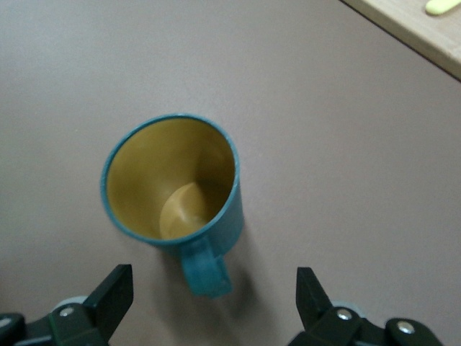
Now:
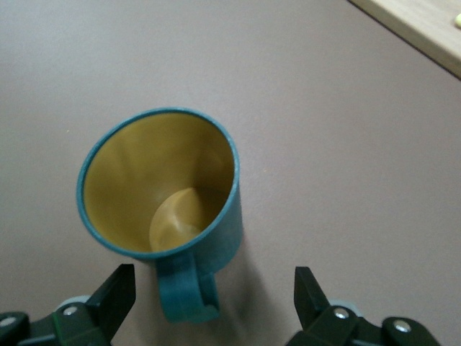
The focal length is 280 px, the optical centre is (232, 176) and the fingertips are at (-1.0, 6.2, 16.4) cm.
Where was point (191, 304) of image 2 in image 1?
[210, 279]
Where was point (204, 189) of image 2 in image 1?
[205, 183]
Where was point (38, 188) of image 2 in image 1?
[55, 184]
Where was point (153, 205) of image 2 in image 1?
[161, 200]
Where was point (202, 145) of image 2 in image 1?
[202, 145]
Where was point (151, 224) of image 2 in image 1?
[161, 216]
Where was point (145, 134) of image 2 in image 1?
[153, 138]
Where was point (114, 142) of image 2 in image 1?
[128, 146]
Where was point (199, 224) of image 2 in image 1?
[203, 215]
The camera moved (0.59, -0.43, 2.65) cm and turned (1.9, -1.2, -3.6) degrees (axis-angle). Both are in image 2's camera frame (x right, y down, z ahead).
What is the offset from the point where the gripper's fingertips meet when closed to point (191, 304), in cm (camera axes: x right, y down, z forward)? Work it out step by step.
Match in image 1: (210, 279)
Lens distortion: small
Without the rotation = (210, 279) rotated by (-1.9, 1.2, 3.6) degrees = (209, 288)
Shift in x = 209 - 191 = 18 px
Pixels from centre = 209 - 232 = -23 px
Depth = (focal length · move right - pixels from centre · move ahead) / shift = (280 · 0.59 - (-23) · 2.65) / 18 = (165.2 - (-60.95)) / 18 = 226.15 / 18 = 12.6 cm
Right of the camera = (x - centre x) · depth / focal length = (191 - 232) · 12.6 / 280 = -1.8 cm
Down from the camera = (y - centre y) · depth / focal length = (304 - 176) · 12.6 / 280 = 5.8 cm
Offset = (right, down, depth) - fingertips = (-1.8, 5.8, 12.6) - (-1.0, 6.2, 16.4) = (-0.8, -0.4, -3.8) cm
Would the fingertips close on that exact spot? maybe
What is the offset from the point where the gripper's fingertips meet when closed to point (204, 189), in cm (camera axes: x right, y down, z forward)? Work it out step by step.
Match in image 1: (205, 183)
Lens distortion: small
Without the rotation = (205, 183) rotated by (-1.9, 1.2, 3.6) degrees = (210, 191)
Shift in x = 210 - 204 = 6 px, too small to triangulate
Depth ≈ 22.0 cm
Right of the camera = (x - centre x) · depth / focal length = (204 - 232) · 22.0 / 280 = -2.2 cm
Down from the camera = (y - centre y) · depth / focal length = (189 - 176) · 22.0 / 280 = 1.0 cm
Offset = (right, down, depth) - fingertips = (-2.2, 1.0, 22.0) - (-1.0, 6.2, 16.4) = (-1.2, -5.2, 5.6) cm
Would the fingertips close on that exact spot? no
